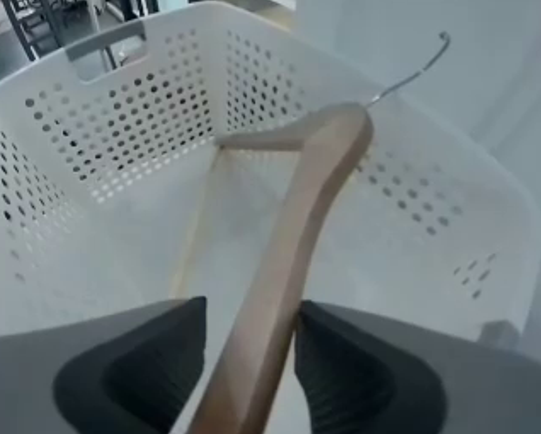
Would you say the white perforated plastic basket near (70, 154) is behind the spot at (41, 41), depth-wise, from the camera's view? (Y/N)
N
how far away is the spot at (235, 182) from the camera in this shot
(Unit: inches)
That's 14 inches.
What's the camera depth reading for the spot at (279, 0) (inches)?
It's about 31 inches away.
Quick one: depth of the spot at (489, 191) (inches)?
Depth: 6 inches.
How far is the spot at (233, 111) from me, looking through this camera (inches)?
13 inches, roughly.
depth from camera for the spot at (465, 189)
(Unit: inches)
Close to 6 inches.
